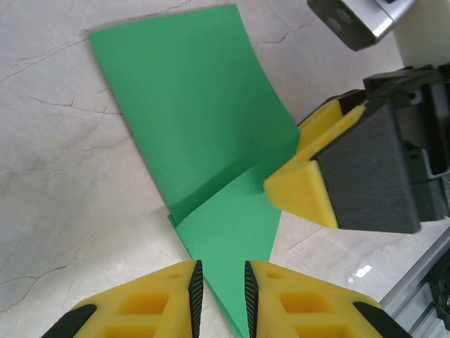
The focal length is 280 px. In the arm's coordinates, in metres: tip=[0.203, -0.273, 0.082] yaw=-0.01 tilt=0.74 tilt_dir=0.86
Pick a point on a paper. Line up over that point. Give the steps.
Paper: pixel (213, 129)
Going straight down, the gripper lands at: (160, 244)
Gap right in the picture ≈ 0.030 m
Gap up in the picture ≈ 0.066 m
Picture right, in the arm's axes = (cos(yaw), sin(yaw)) = (cos(-0.01), sin(-0.01)) = (1.000, -0.010)
Picture up, in the arm's axes = (-sin(yaw), cos(yaw)) = (0.010, 1.000)
Move = gap right · picture right + gap up · picture up = 0.030 · (1.000, -0.010) + 0.066 · (0.010, 1.000) = (0.031, 0.066) m
Target = tip + move = (0.203, -0.273) + (0.031, 0.066) = (0.234, -0.207) m
Length of the move = √(0.031² + 0.066²) = 0.073 m
Lined up before the move (within 0.02 m)? 0.073 ≥ 0.02, so no
